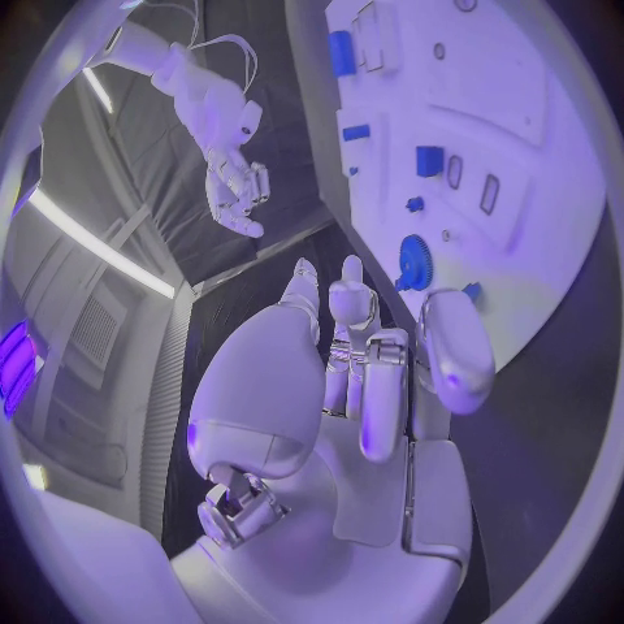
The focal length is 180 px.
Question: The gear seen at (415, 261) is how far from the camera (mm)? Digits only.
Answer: 193

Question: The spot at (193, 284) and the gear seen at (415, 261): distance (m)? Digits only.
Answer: 1.569

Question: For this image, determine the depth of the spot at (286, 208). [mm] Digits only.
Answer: 1231

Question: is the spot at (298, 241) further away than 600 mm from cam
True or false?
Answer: True

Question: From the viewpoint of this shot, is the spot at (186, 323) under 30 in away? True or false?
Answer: False

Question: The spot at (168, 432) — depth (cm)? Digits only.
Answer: 86.7

